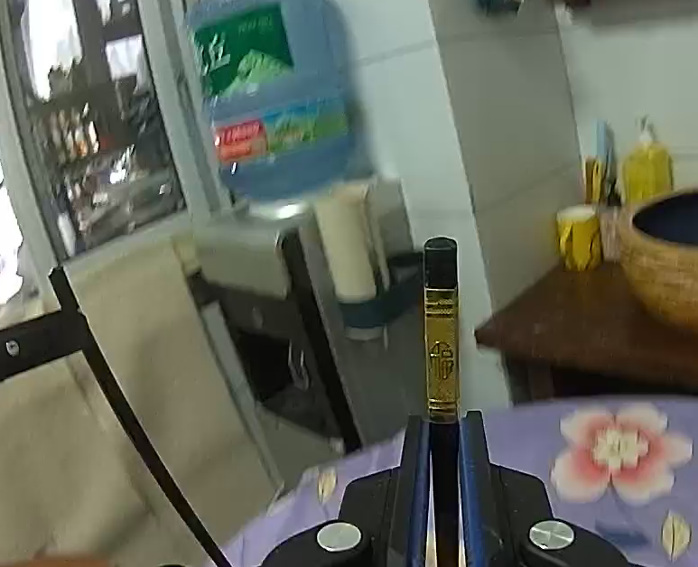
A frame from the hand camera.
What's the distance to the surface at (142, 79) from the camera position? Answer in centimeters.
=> 110.4 cm
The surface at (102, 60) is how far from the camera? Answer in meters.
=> 1.053 m
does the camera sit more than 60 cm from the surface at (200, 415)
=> yes
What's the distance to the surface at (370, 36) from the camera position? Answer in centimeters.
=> 92.2 cm
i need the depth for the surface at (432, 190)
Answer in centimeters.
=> 96.7 cm
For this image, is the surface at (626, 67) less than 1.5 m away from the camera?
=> yes
